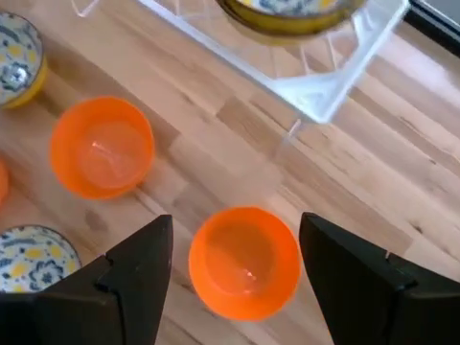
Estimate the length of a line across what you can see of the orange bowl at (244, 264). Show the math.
Actual span ~ 11.9 cm
Edges: (244, 207), (244, 320)
Apparent span = 320 - 207 = 113 px
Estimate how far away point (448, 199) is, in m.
0.389
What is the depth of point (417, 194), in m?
0.390
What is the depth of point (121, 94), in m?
0.412
